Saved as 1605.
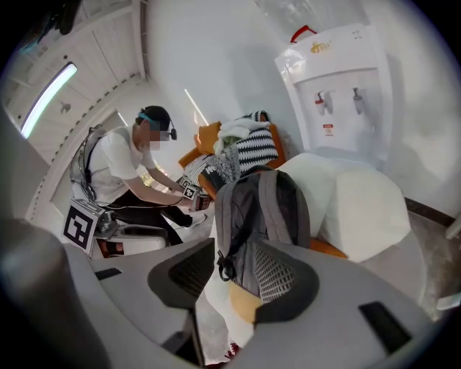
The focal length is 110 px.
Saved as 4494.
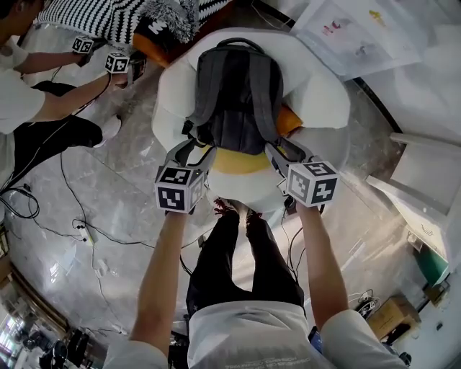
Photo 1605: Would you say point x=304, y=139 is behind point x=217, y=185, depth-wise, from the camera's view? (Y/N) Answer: N
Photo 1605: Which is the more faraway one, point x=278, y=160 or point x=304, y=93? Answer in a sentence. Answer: Between point x=304, y=93 and point x=278, y=160, the one that lies farther from the camera is point x=278, y=160.
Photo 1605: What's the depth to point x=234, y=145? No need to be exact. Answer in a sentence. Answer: The estimated depth of point x=234, y=145 from the camera is 24 in.
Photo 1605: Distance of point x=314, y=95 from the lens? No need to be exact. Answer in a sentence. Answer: The scene depth at point x=314, y=95 is 9 in.
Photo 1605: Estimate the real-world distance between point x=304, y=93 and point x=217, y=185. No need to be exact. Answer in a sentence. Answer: The distance from point x=304, y=93 to point x=217, y=185 is 21 in.
